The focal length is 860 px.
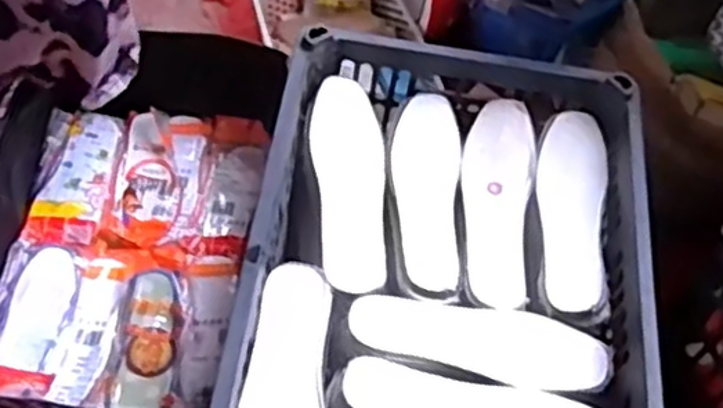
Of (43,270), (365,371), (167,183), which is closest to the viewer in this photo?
(365,371)

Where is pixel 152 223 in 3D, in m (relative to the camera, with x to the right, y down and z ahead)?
(-0.238, 0.022, 0.981)

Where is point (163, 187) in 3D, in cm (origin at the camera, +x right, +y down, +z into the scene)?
(-23.1, -1.9, 100.7)

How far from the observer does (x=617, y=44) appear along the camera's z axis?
975mm

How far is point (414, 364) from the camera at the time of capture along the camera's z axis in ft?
2.430

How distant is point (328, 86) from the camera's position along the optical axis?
88.0cm

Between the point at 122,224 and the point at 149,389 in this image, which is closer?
the point at 149,389

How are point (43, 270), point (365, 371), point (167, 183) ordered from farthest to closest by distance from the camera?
point (167, 183)
point (43, 270)
point (365, 371)

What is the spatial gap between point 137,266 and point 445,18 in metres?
0.507

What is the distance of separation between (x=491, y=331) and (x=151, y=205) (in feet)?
1.441

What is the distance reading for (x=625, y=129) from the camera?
848 millimetres

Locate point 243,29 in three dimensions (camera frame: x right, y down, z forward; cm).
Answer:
(-16.9, -25.0, 123.5)

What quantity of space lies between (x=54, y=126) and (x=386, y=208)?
43.9 cm

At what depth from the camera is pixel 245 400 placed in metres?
0.703

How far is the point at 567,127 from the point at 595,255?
145 millimetres

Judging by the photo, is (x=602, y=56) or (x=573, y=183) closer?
(x=573, y=183)

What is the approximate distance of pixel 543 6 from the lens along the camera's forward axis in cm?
103.8

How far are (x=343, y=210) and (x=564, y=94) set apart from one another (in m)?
0.263

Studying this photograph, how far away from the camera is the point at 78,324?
89.3 centimetres

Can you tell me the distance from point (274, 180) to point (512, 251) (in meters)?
0.238

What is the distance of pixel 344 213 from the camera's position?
82.1 centimetres

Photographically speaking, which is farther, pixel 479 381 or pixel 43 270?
pixel 43 270

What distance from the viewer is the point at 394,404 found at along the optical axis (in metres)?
0.720
